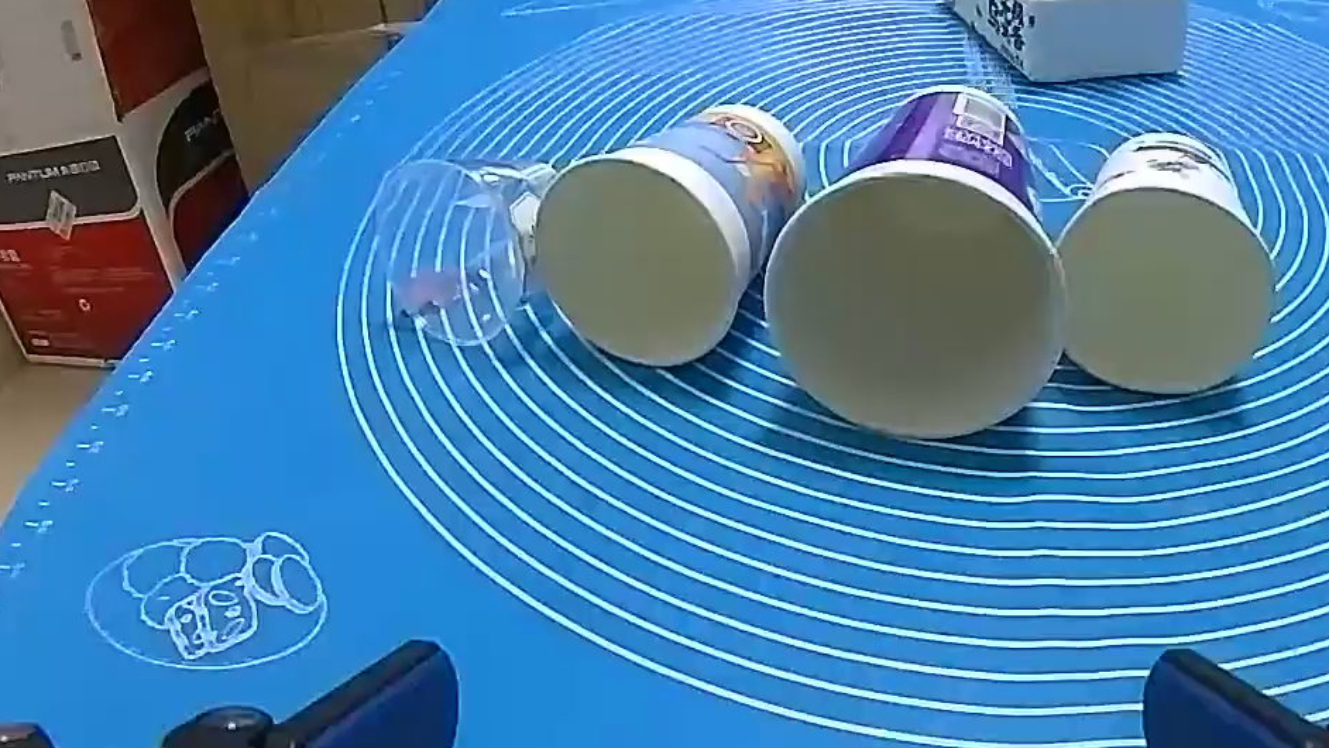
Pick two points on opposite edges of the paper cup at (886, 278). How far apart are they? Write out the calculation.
Real size: about 7.7 cm
Endpoints: (767, 312), (1046, 235)
Apparent size = sqrt((1046 - 767)^2 + (312 - 235)^2) = 289 px
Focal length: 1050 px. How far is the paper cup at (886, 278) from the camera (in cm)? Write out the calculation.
Distance = focal length * real size / apparent size = 1050 * 7.7 / 289 = 28.0 cm
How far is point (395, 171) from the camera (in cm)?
44.2
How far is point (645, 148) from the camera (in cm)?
30.4
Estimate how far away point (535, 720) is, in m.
0.230
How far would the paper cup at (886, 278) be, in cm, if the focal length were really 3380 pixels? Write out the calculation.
Distance = focal length * real size / apparent size = 3380 * 7.7 / 289 = 90.1 cm
